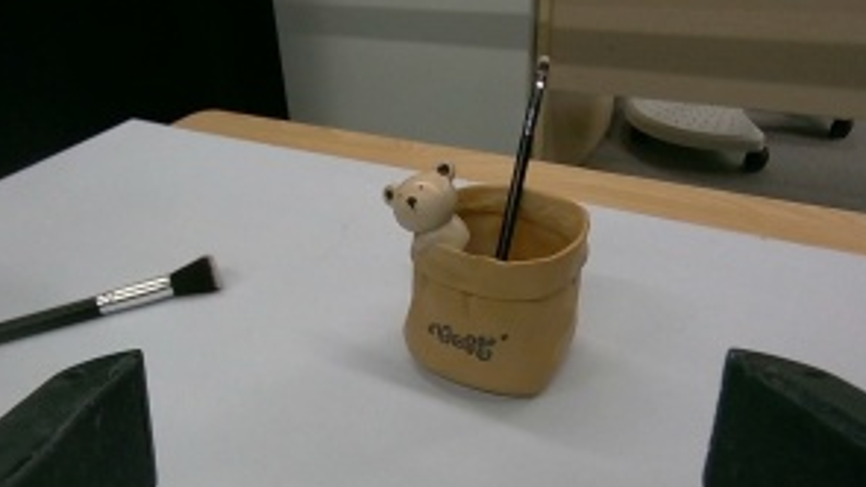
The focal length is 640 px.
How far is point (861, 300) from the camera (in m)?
0.33
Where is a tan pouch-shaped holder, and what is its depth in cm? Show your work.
Pixel: (500, 294)
Edges: (414, 278), (576, 301)
Size in the image = √((576 - 414)² + (301 - 278)²) = 164 px
Real size ≈ 7.2 cm
Distance = focal length · real size / size in the image = 640 · 7.2 / 164 = 28.1 cm
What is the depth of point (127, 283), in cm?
42.1
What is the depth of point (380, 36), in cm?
158.4
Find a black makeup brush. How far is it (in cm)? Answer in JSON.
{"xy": [101, 297], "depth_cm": 38.8}
